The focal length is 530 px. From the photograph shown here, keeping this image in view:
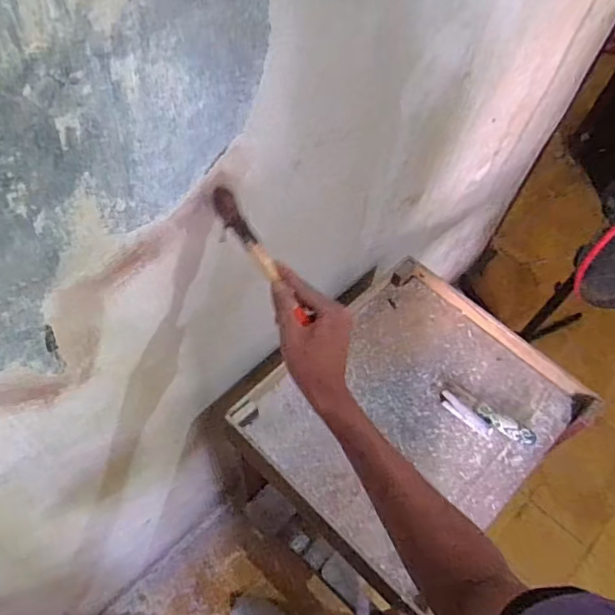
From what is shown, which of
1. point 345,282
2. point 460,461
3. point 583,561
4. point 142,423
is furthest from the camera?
point 583,561

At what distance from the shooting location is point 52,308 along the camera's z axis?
502mm

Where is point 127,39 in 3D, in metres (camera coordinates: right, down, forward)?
(-0.133, -0.195, 0.400)

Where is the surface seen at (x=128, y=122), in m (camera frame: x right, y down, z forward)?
(-0.149, -0.152, 0.446)

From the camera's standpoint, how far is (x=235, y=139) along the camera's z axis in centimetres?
56.2

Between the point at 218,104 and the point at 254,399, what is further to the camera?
the point at 254,399

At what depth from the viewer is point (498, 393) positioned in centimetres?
102.6

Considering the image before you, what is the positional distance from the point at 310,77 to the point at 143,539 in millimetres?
1021

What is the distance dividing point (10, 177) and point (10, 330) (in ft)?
0.514

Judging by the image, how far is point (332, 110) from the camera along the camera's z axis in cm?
66.9

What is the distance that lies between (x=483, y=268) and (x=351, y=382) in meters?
1.183

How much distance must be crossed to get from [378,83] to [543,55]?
59.2 cm

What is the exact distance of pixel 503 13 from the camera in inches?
34.15

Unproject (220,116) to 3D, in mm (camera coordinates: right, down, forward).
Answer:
(-85, -183, 529)

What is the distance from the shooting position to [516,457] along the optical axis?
957mm

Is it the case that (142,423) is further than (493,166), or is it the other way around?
(493,166)

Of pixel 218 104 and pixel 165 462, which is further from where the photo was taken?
pixel 165 462

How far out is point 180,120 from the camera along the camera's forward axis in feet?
1.611

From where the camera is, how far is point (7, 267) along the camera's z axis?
43.1 centimetres

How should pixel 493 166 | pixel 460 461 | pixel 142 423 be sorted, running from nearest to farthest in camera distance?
pixel 142 423 → pixel 460 461 → pixel 493 166

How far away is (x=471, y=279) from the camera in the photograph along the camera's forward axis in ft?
6.744

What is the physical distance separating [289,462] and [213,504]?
25.61 inches

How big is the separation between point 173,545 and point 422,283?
3.166ft
